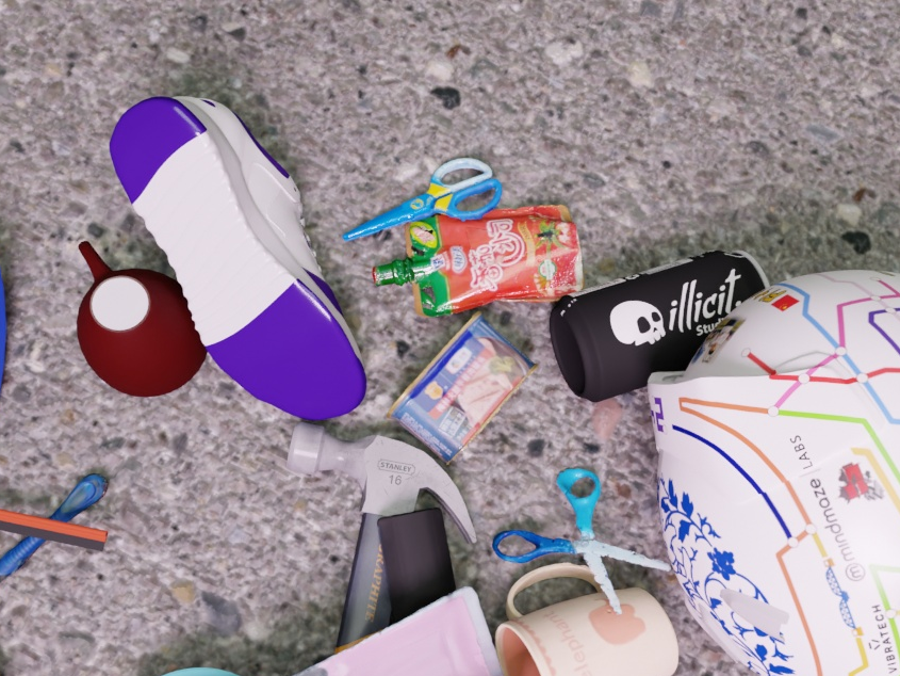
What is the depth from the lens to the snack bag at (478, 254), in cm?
73.0
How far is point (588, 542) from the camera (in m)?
0.667
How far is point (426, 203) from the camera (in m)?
0.725
